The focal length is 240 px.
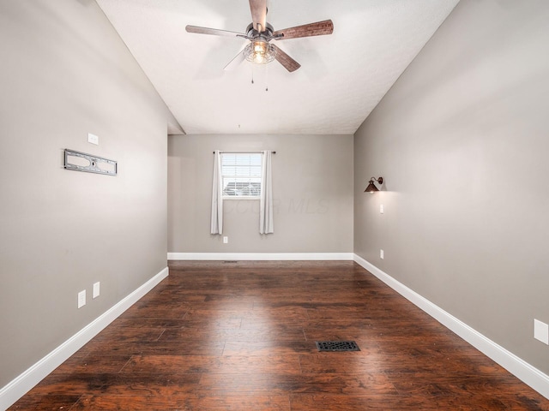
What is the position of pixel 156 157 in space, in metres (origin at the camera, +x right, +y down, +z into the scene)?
(-1.58, -0.65, 3.27)

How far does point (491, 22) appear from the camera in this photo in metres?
1.77

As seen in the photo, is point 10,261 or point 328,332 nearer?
point 10,261

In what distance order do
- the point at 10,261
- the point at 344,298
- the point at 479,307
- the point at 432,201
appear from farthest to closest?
the point at 344,298
the point at 432,201
the point at 479,307
the point at 10,261

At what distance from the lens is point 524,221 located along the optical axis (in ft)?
5.03

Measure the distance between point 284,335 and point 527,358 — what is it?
1579 millimetres

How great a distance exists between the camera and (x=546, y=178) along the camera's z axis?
1403 mm

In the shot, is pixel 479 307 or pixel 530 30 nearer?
pixel 530 30

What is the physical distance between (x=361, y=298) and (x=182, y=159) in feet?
12.9

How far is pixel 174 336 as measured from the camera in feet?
6.63

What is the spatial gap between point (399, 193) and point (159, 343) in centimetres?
297

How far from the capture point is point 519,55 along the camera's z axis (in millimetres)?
1565

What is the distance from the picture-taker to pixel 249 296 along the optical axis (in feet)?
9.47

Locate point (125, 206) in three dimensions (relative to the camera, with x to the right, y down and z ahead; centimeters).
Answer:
(-155, 1, 255)

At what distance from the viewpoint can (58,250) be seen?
5.62 feet

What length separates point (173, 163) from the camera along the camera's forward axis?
4.76m

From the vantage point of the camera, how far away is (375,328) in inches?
85.1

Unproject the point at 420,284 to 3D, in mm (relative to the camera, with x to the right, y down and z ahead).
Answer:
(1553, 842, 2598)

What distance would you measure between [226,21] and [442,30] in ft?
6.60

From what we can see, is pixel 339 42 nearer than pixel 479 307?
No

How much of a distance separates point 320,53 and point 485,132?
1.79 meters

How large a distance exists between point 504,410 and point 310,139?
4.29 m

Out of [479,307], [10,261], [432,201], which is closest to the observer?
[10,261]
